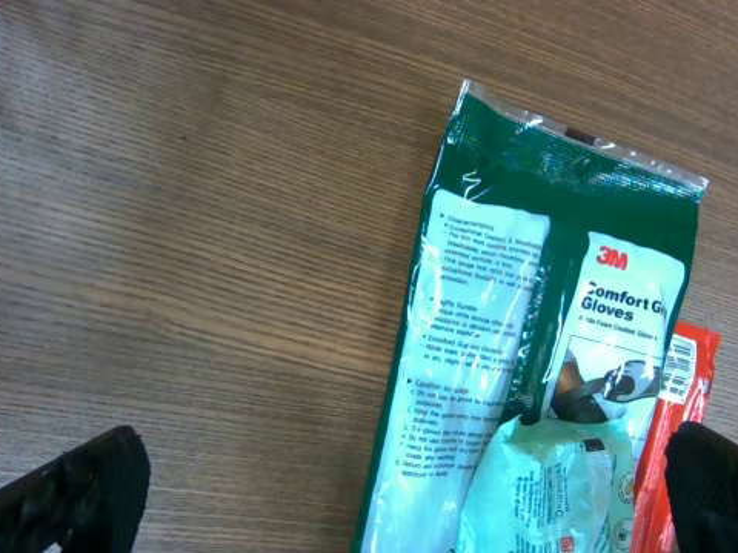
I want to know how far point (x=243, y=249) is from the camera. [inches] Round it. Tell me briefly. Around 8 inches.
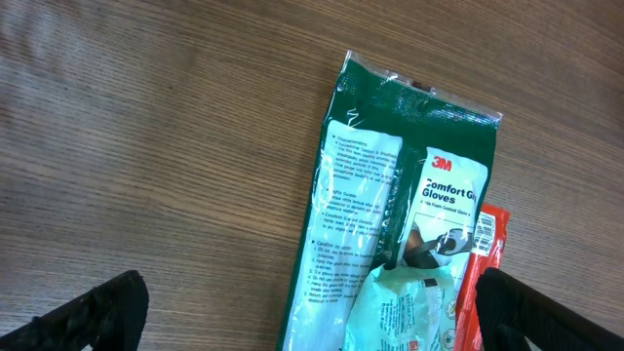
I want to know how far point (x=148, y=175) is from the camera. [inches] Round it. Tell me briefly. Around 7 inches.
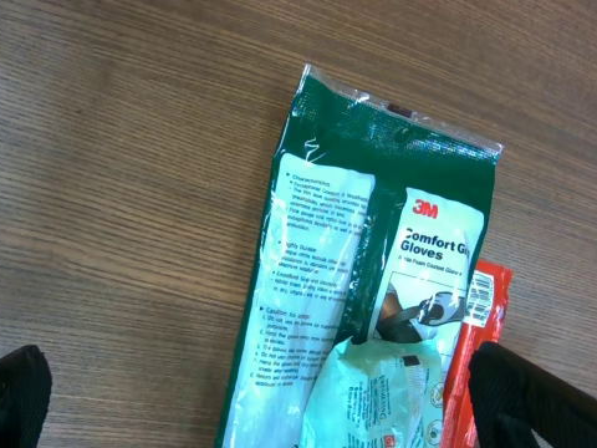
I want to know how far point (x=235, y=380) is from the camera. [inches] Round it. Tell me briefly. Around 8 inches.
